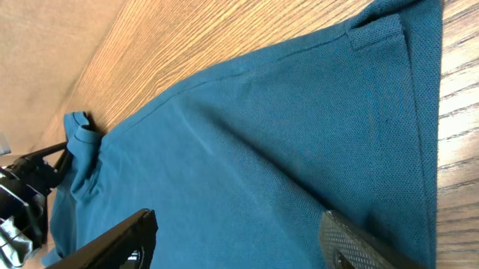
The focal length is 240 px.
Q1. Would a 4 centimetres advance of the TCP along its approach vector fall short of the cloth at (x=290, y=135)?
A1. Yes

Q2. What lateral offset separates the cloth at (x=290, y=135) from the gripper's fingertips (centimeters)? A rough figure will do. Spell it out.
A2. Right four centimetres

